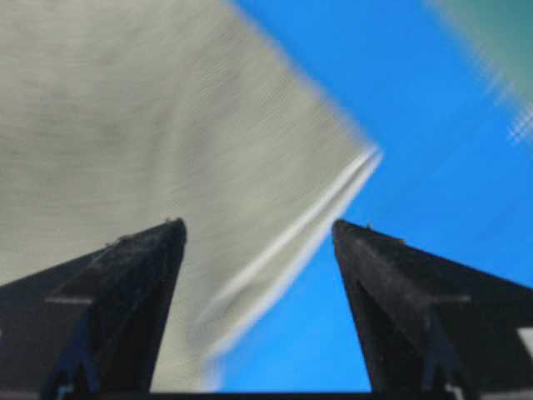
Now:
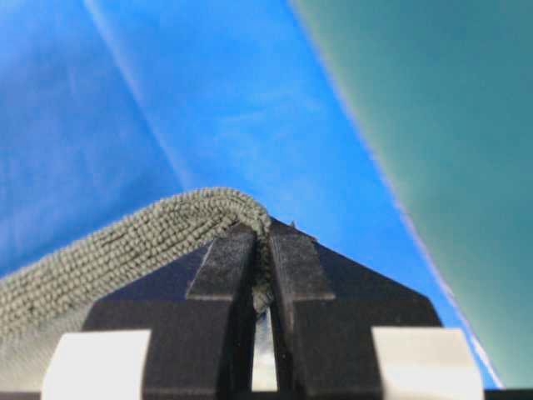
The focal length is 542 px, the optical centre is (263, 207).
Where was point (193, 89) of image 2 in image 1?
out of view
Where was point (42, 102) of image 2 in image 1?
out of view
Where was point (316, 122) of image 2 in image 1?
out of view
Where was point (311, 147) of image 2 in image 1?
out of view
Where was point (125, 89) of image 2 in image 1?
out of view
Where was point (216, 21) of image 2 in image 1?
out of view
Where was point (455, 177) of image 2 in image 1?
out of view
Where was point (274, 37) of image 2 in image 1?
out of view
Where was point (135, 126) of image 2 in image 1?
out of view
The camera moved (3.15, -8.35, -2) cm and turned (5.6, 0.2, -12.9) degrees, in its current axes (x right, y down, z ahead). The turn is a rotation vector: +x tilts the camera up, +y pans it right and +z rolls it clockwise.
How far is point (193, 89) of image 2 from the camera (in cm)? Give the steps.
In image 1: out of view, so can't triangulate
Depth by eye ≈ 36.2 cm
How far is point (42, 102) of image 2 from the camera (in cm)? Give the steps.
In image 1: out of view, so can't triangulate
Depth by eye ≈ 33.9 cm
